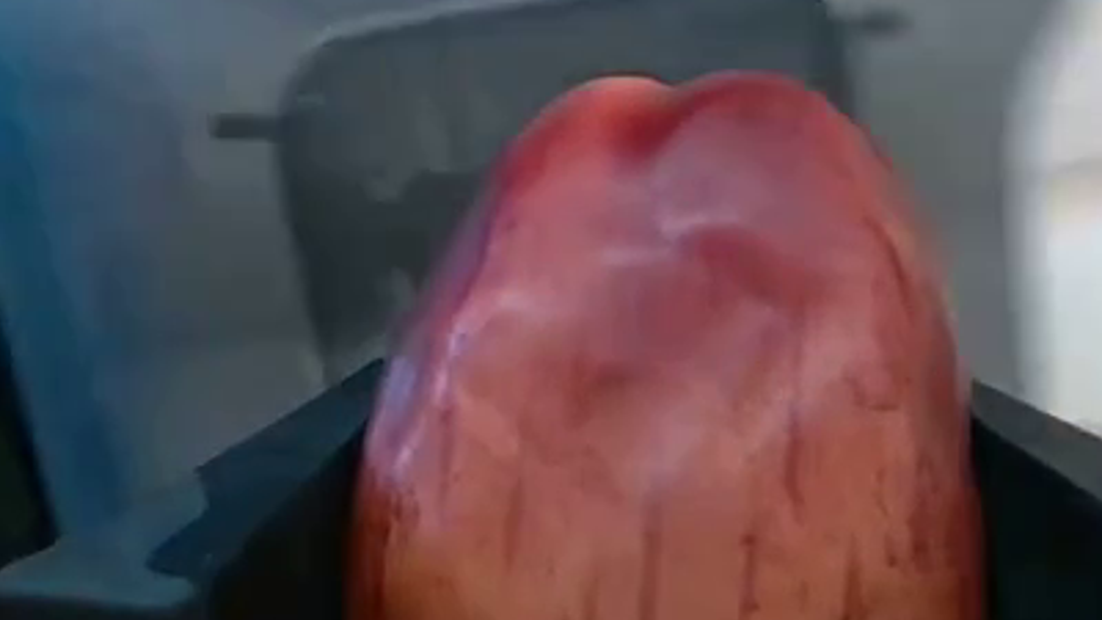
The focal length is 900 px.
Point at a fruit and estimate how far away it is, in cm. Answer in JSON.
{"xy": [668, 535], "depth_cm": 7.0}
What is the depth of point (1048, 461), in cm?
7.5
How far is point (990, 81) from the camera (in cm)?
18.2
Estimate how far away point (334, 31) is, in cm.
18.4
